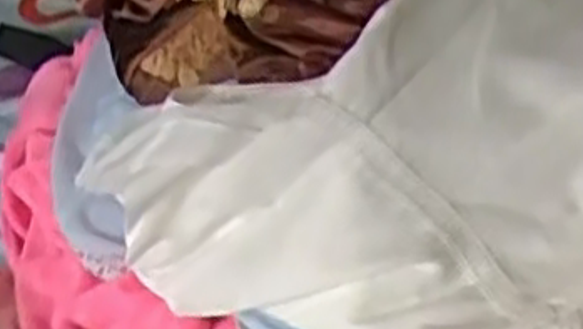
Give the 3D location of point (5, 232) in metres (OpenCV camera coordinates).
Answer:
(-0.209, 0.050, 0.846)

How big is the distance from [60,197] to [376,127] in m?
0.228

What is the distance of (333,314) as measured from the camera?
61.5 cm

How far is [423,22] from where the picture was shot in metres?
0.636

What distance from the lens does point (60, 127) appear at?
30.59 inches

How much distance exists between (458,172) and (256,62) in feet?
0.470

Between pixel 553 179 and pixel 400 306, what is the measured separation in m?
0.116

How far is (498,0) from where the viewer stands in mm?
668

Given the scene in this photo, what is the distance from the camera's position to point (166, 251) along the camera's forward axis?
650 millimetres

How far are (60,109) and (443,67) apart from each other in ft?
0.974

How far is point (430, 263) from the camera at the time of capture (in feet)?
2.014

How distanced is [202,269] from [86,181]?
124 mm

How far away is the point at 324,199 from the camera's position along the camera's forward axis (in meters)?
0.616

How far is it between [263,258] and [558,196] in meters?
0.174

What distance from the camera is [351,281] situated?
0.609 meters

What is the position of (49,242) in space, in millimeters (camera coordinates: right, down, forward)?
(-171, 56, 817)

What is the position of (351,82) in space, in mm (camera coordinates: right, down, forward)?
(33, -45, 606)

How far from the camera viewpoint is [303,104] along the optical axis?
0.623m
